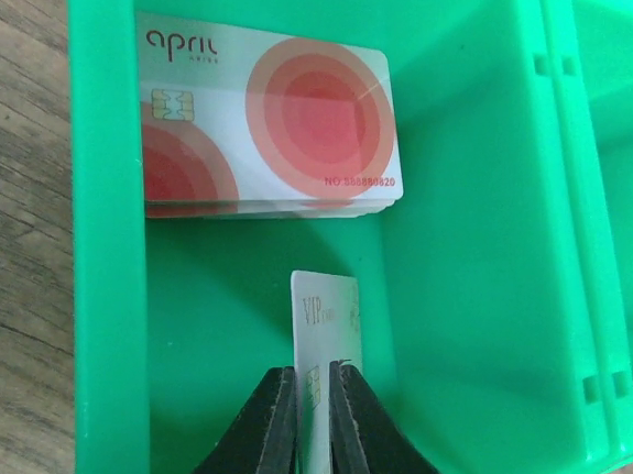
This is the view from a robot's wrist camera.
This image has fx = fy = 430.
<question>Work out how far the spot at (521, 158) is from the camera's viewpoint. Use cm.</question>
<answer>12.0</answer>
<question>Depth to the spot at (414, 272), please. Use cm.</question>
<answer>16.2</answer>
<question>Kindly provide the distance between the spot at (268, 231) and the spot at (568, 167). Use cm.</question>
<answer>9.8</answer>
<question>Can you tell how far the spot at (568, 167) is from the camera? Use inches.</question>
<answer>4.6</answer>
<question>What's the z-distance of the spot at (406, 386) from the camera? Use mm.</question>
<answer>167</answer>
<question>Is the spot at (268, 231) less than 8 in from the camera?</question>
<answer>yes</answer>
